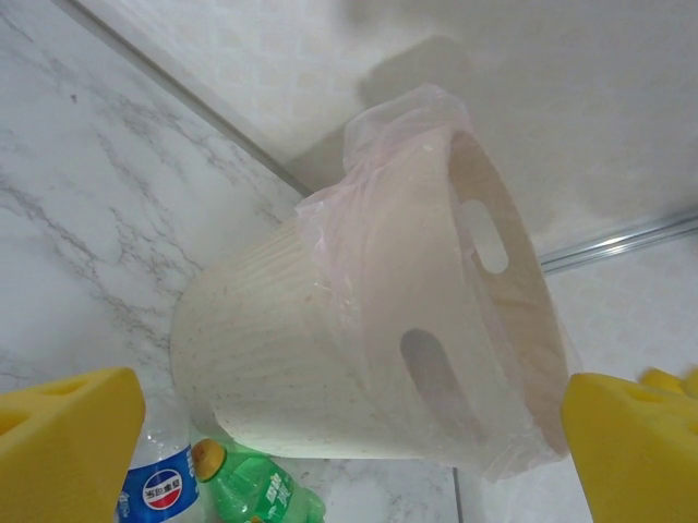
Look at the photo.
(1) If this image is rotated 90 degrees counterclockwise, would the blue-label bottle at (161, 493) end up above or below the gripper?
a: below b: above
Solution: a: below
(2) Of the two upright gridlines in a rule-of-thirds overlay, which one, right or left, is closer to the blue-label bottle at (161, 493)?
a: left b: right
Solution: a: left
